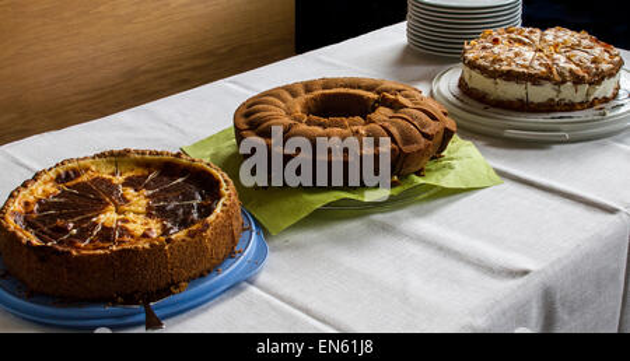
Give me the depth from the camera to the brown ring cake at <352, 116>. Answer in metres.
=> 1.583 metres.
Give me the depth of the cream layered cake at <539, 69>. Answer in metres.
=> 1.651 metres.
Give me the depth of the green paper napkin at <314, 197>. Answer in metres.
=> 1.432 metres.
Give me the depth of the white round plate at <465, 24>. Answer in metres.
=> 1.947 metres.
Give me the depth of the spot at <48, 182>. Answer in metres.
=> 1.381 metres.
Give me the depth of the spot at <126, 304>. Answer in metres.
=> 1.260 metres.
